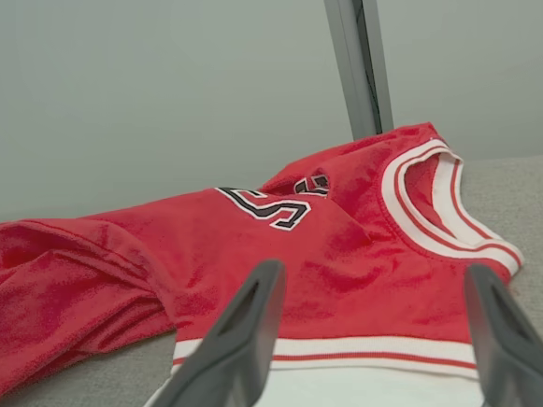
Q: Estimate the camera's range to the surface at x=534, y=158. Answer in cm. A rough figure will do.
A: 36 cm
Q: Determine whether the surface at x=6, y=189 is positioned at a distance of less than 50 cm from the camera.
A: No
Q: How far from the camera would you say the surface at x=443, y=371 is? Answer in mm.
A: 183 mm
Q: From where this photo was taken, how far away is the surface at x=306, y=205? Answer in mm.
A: 285 mm
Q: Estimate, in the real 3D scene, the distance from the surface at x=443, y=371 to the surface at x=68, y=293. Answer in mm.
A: 208 mm
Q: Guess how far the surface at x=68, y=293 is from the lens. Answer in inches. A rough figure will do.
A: 11 in
